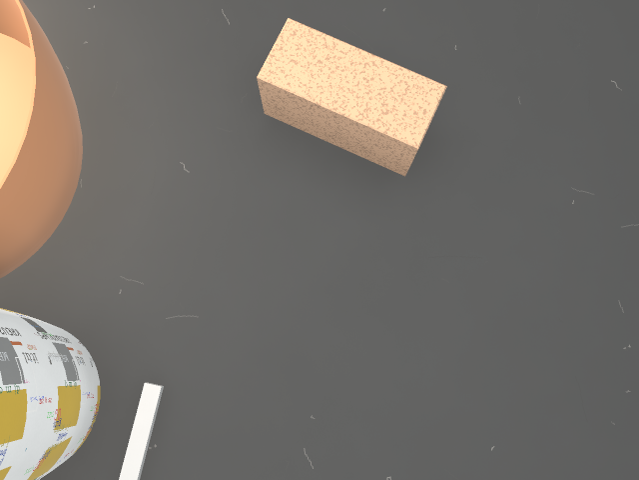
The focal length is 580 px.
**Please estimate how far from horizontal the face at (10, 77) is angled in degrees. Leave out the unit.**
0

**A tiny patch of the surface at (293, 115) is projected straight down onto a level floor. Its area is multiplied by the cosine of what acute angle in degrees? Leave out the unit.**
90

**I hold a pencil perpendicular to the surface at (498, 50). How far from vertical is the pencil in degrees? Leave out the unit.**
0

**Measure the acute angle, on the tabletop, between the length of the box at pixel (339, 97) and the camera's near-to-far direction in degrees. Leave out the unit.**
66

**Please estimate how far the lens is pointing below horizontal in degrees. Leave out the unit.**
79

